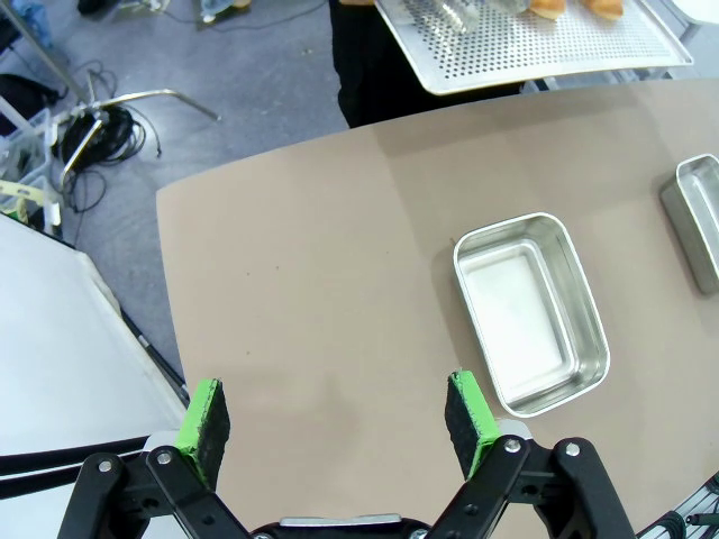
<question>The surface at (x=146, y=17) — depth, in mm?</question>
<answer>Approx. 1665 mm</answer>
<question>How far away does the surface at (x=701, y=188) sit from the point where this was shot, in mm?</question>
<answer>Approx. 447 mm</answer>
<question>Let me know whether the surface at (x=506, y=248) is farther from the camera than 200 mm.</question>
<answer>Yes</answer>
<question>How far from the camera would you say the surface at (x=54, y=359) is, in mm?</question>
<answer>Approx. 831 mm</answer>
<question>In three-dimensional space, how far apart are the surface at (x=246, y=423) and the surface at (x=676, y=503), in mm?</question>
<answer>Approx. 554 mm</answer>
